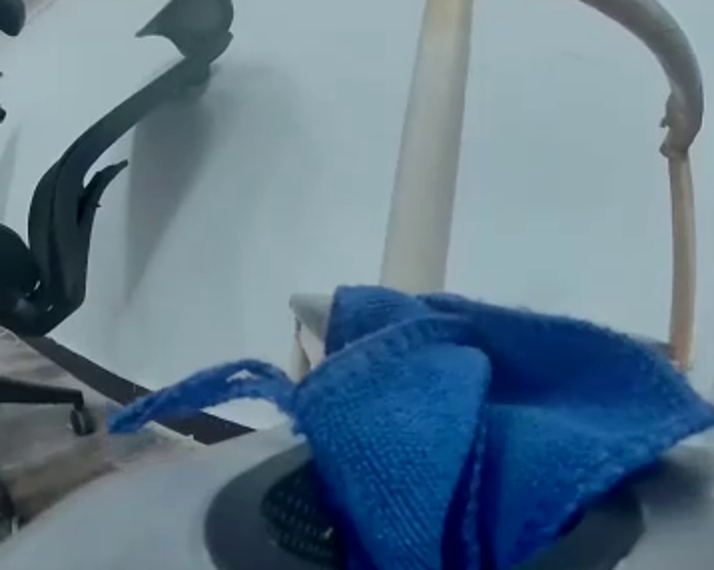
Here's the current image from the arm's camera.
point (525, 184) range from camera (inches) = 21.5
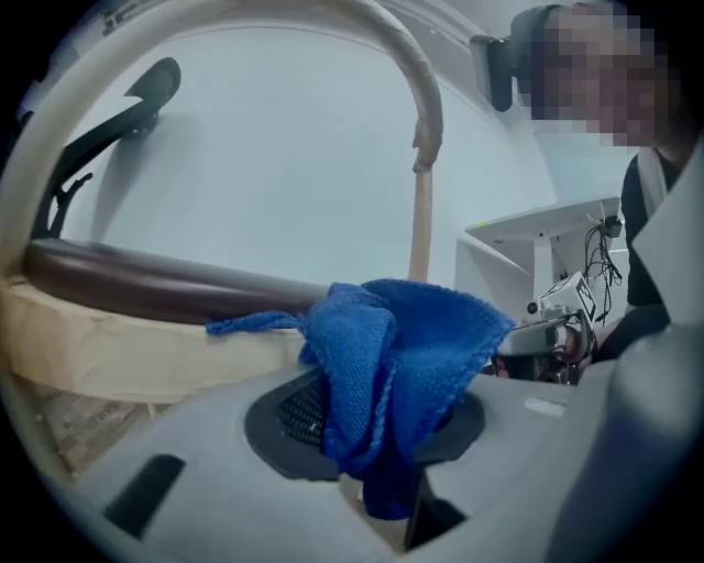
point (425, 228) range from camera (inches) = 8.7
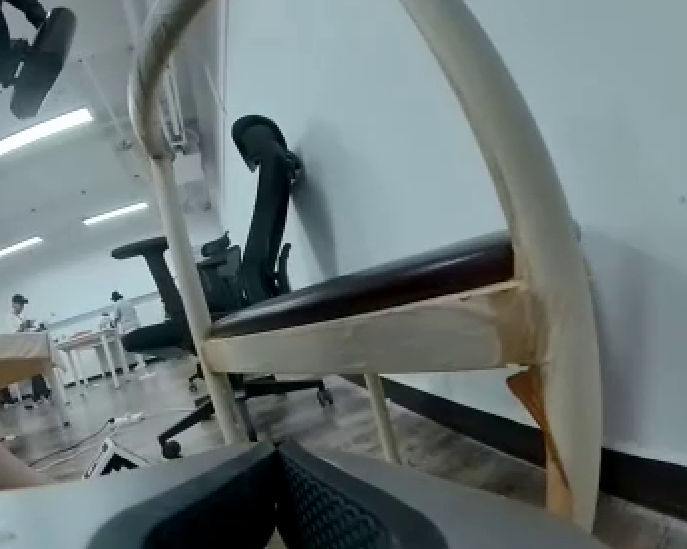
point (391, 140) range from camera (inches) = 26.3
